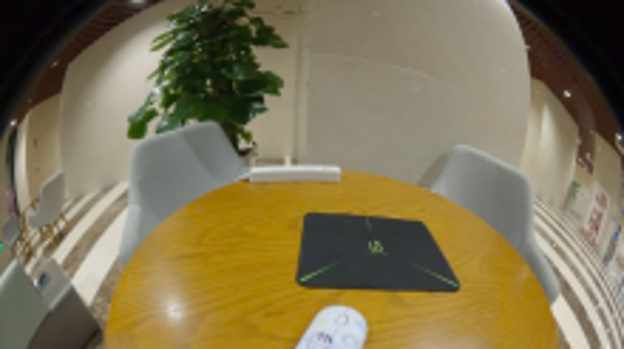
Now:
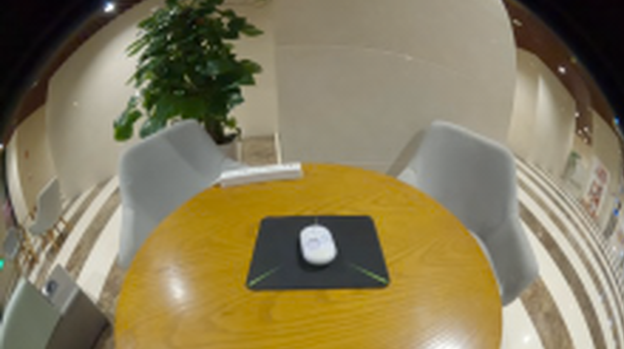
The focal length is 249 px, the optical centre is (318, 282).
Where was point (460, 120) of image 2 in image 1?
[479, 145]
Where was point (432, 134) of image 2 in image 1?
[455, 158]
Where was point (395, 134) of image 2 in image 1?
[419, 156]
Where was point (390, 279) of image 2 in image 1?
[459, 282]
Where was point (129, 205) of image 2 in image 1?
[136, 201]
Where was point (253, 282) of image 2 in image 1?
[304, 278]
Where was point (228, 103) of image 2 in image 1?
[250, 111]
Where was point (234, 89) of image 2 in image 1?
[257, 97]
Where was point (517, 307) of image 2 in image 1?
hidden
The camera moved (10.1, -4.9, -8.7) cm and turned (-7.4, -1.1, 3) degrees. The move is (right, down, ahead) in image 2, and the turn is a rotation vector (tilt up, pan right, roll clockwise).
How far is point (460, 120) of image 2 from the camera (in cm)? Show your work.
In image 1: (479, 145)
Lens distortion: too large to triangulate
Estimated depth: about 96.6 cm
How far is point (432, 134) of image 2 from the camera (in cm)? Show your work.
In image 1: (455, 158)
Lens distortion: too large to triangulate
Estimated depth: about 92.8 cm
